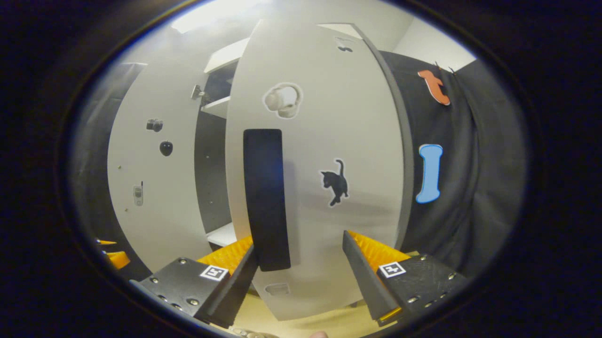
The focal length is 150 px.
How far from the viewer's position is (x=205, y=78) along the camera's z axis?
11.98 inches

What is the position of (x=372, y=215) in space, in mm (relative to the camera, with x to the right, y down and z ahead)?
(83, 57, 155)

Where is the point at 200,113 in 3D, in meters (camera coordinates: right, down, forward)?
(-0.296, -0.195, 0.332)

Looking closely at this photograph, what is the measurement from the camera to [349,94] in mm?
154

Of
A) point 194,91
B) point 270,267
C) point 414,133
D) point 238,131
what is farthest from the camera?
point 414,133

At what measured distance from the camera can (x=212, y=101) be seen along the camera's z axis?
36.7 cm

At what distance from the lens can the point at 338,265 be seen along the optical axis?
14.9 centimetres

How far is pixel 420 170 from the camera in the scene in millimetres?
484

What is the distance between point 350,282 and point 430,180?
23.48 inches

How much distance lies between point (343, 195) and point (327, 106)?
0.112 metres

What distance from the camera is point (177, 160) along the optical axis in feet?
0.881

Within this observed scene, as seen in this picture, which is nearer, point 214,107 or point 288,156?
point 288,156

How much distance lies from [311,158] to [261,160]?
0.175ft

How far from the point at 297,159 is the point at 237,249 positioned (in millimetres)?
111

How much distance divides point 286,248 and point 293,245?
0.095 feet

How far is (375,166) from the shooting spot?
0.156 m

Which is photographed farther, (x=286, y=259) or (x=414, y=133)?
(x=414, y=133)

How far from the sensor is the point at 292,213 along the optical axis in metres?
0.146

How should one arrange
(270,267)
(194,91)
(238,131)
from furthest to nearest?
(194,91), (238,131), (270,267)

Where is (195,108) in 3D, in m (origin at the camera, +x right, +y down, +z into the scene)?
(-0.297, -0.205, 0.306)

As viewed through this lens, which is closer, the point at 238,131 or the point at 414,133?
the point at 238,131

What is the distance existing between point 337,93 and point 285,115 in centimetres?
7.1

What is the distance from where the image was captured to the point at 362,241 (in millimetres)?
118
